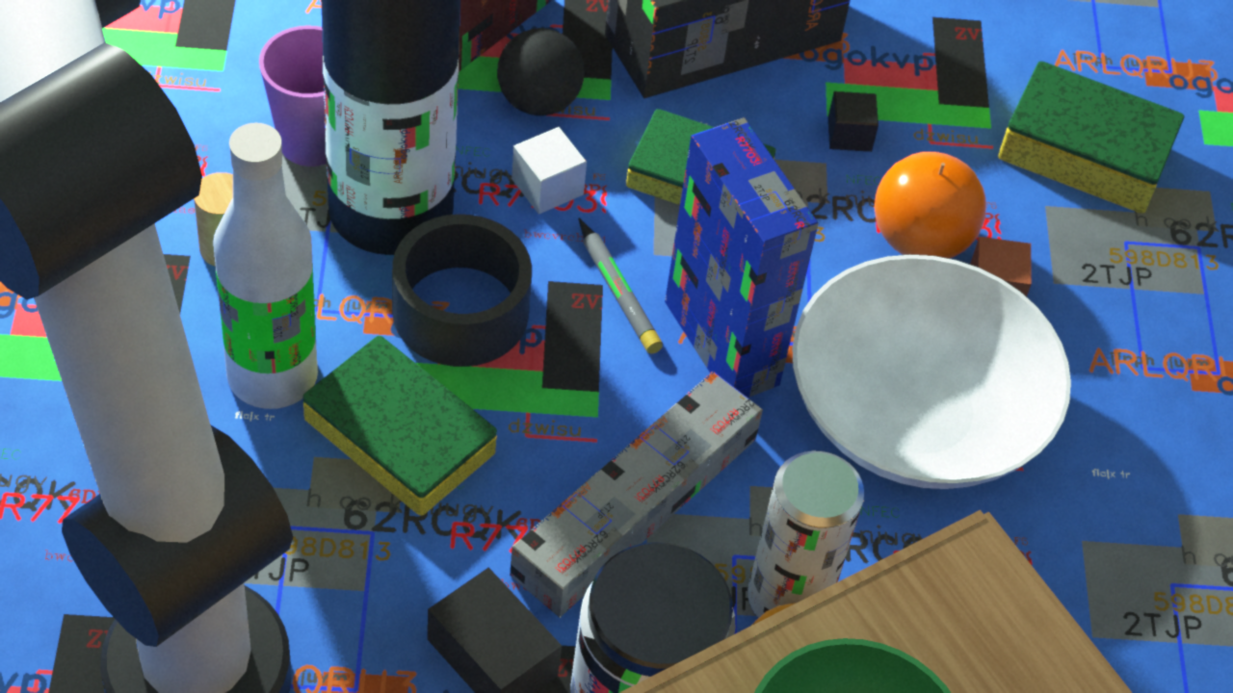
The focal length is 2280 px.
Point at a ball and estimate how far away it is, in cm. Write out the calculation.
Position in the image: (540, 71)
Opposite edges: (497, 71), (584, 71)
Size in pixels = 584 - 497 = 87 px
Real size ≈ 6.2 cm
Depth = focal length * real size / size in pixels = 2280 * 6.2 / 87 = 162.5 cm
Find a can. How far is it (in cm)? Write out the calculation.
Position in the image: (805, 529)
Opposite edges: (763, 527), (848, 548)
Size in pixels = sqrt((848 - 763)^2 + (548 - 527)^2) = 88 px
Real size ≈ 5.2 cm
Depth = focal length * real size / size in pixels = 2280 * 5.2 / 88 = 134.7 cm
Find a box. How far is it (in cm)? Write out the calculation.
Position in the image: (635, 492)
Opposite edges: (527, 589), (741, 395)
Size in pixels = sqrt((741 - 527)^2 + (589 - 395)^2) = 289 px
Real size ≈ 19.4 cm
Depth = focal length * real size / size in pixels = 2280 * 19.4 / 289 = 153.1 cm
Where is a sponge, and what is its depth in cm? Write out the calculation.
Position in the image: (400, 424)
Opposite edges: (335, 369), (465, 478)
Size in pixels = sqrt((465 - 335)^2 + (478 - 369)^2) = 170 px
Real size ≈ 11.4 cm
Depth = focal length * real size / size in pixels = 2280 * 11.4 / 170 = 152.9 cm
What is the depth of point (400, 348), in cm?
153.2
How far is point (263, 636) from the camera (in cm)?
135.7
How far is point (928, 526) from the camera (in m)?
1.482
